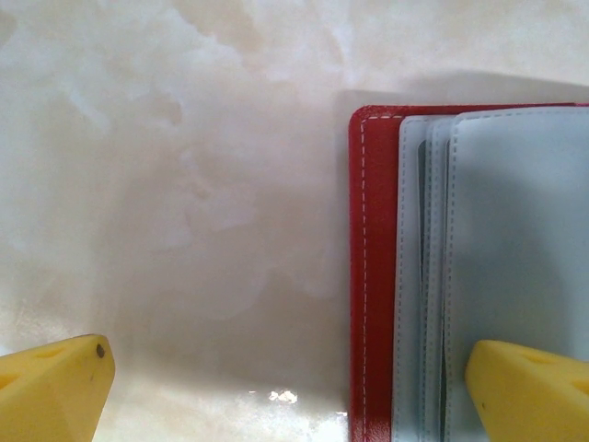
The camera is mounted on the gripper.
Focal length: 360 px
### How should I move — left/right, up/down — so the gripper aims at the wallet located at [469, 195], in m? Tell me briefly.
Correction is 0.042 m to the right and 0.040 m up.

